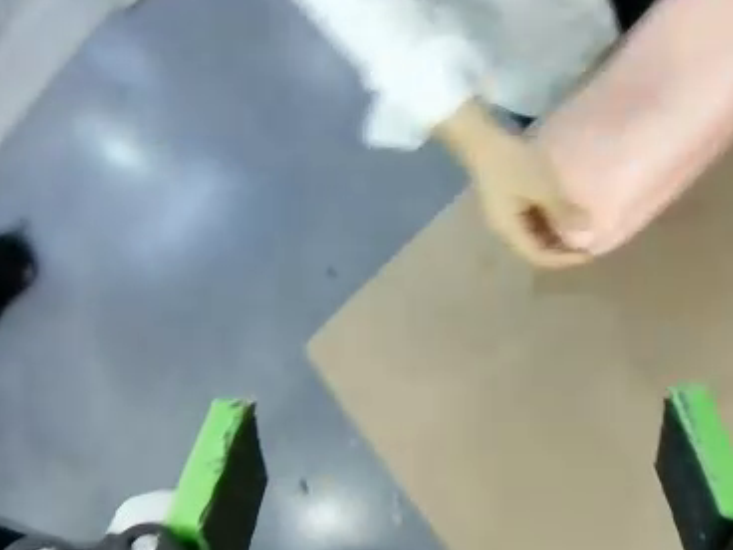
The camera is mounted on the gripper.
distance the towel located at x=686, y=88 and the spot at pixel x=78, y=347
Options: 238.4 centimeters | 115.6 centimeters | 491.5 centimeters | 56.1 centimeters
238.4 centimeters
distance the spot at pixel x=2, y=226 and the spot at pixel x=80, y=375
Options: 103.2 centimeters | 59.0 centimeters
103.2 centimeters
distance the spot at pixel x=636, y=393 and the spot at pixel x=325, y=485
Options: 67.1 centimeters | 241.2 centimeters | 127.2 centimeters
127.2 centimeters
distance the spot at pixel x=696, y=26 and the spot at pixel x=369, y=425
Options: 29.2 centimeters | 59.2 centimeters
59.2 centimeters
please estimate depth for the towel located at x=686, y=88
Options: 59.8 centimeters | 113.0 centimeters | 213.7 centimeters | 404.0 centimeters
59.8 centimeters
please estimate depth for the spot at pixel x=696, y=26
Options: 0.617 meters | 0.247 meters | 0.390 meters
0.617 meters
